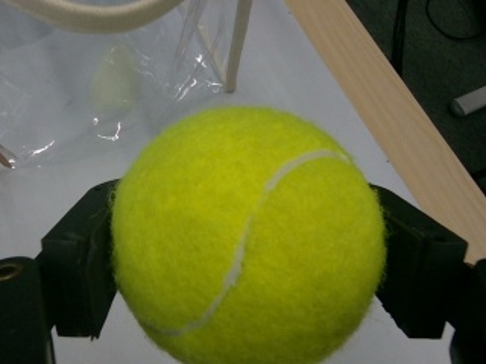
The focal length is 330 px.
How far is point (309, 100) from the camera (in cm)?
34.2
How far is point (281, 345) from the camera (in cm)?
6.1
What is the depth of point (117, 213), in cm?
7.5
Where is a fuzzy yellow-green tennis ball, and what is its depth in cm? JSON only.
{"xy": [248, 225], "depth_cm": 6.0}
